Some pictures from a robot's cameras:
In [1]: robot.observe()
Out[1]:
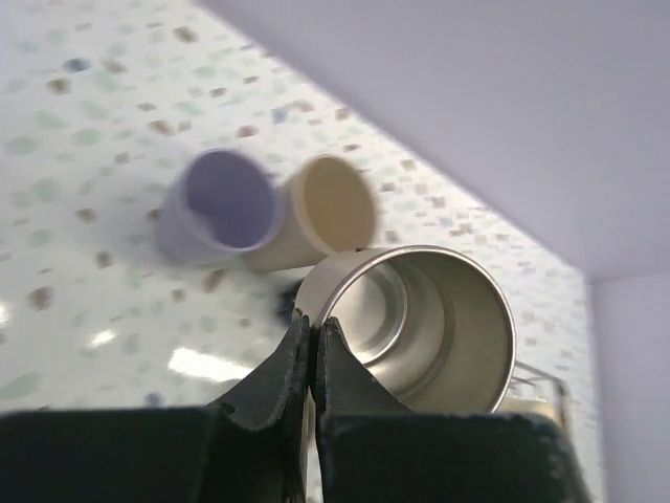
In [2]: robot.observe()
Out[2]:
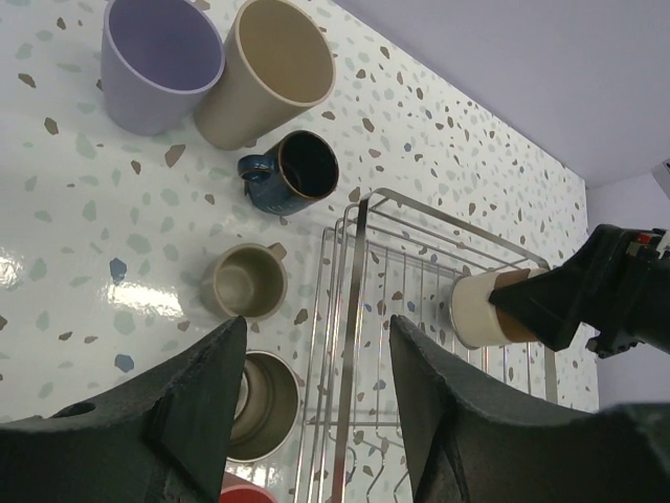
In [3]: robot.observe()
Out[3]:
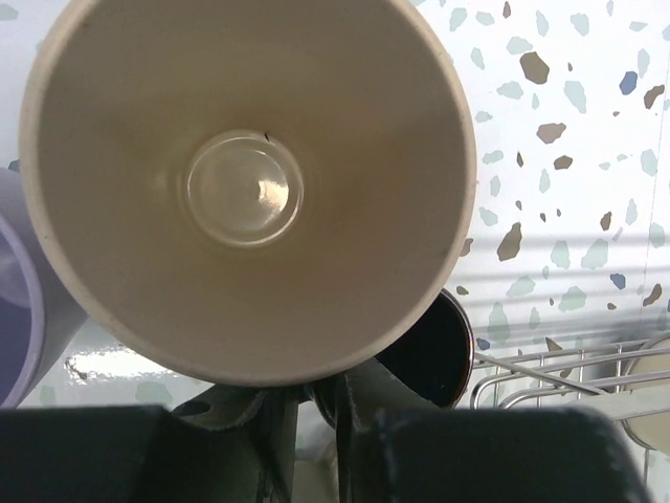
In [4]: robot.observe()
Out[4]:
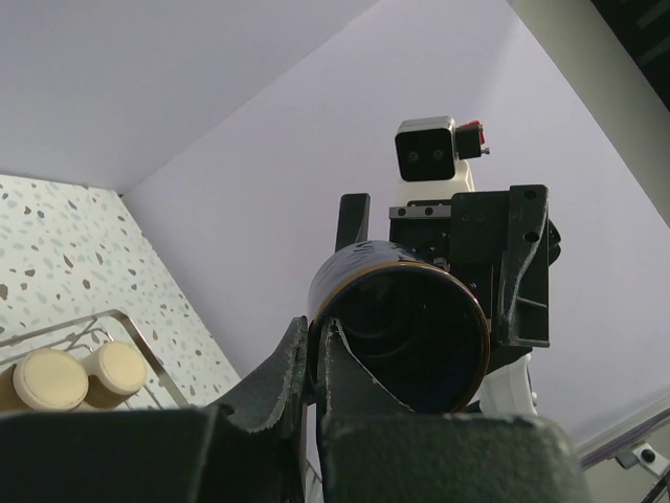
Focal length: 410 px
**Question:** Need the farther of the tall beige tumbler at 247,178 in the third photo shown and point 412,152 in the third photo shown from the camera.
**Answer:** the tall beige tumbler at 247,178 in the third photo shown

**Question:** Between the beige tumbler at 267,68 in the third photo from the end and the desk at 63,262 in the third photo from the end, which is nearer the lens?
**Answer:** the desk

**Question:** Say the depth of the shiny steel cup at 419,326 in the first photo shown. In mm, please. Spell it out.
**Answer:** one hundred ninety-five millimetres

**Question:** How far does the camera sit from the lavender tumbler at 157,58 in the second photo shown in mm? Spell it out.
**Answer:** three hundred thirty-seven millimetres

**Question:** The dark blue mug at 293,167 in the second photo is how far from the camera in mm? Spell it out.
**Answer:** four hundred one millimetres

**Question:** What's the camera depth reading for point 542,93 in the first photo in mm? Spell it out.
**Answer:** four hundred ninety-five millimetres

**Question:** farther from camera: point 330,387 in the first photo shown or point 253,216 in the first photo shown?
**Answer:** point 253,216 in the first photo shown

